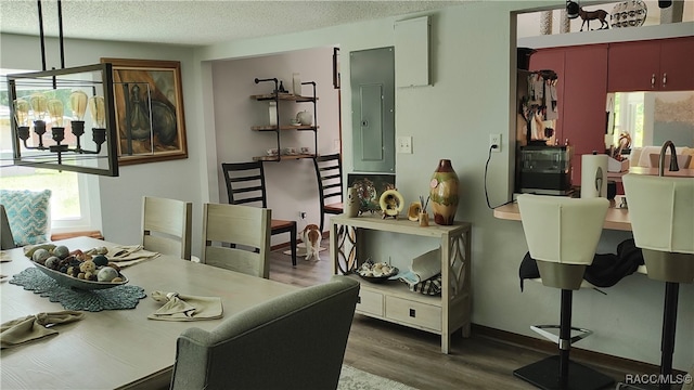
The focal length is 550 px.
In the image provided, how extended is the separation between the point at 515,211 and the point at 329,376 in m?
1.89

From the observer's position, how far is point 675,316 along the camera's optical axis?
2.49 metres

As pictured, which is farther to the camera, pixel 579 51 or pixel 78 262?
pixel 579 51

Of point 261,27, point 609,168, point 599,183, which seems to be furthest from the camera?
point 609,168

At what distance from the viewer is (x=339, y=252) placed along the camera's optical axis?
395 centimetres

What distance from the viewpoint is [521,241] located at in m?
3.25

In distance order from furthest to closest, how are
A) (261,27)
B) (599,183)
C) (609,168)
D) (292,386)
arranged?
(609,168)
(261,27)
(599,183)
(292,386)

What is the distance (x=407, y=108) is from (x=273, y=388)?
105 inches

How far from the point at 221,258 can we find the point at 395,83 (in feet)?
5.70

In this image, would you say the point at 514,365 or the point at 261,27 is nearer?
the point at 514,365

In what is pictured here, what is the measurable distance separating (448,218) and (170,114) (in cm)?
276

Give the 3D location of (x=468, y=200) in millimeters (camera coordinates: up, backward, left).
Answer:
(-38, -3445, -769)

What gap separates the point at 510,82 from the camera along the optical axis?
317cm

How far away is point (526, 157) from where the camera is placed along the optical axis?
10.7 feet

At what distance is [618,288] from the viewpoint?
302cm

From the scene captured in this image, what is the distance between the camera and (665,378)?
2.53 meters

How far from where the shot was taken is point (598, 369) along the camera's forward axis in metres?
2.99

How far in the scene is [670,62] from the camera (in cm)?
473

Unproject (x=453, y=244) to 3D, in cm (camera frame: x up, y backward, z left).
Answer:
(-30, -331, -65)

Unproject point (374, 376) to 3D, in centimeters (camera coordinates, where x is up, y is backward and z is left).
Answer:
(-98, -296, -15)

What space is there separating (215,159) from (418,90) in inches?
91.8

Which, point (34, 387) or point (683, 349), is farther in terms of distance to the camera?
point (683, 349)

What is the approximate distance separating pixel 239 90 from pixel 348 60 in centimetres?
184
